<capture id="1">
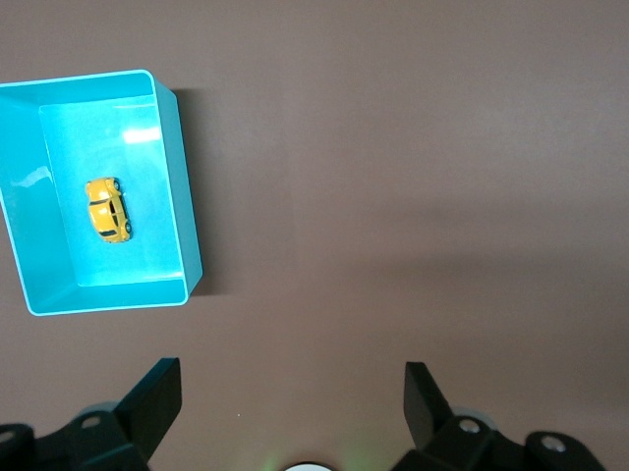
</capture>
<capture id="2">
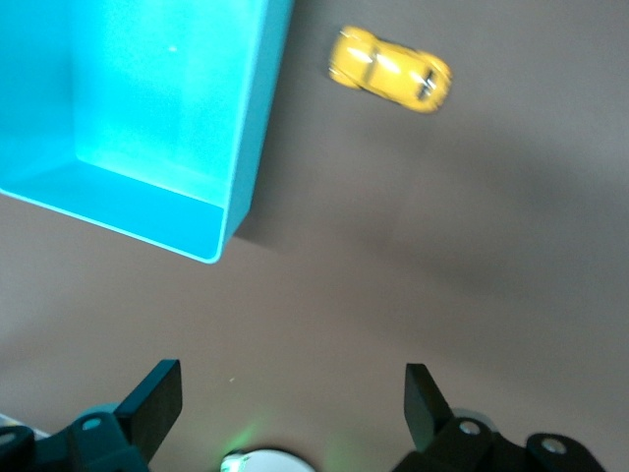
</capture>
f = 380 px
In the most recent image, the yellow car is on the right.
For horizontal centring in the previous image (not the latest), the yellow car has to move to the right.
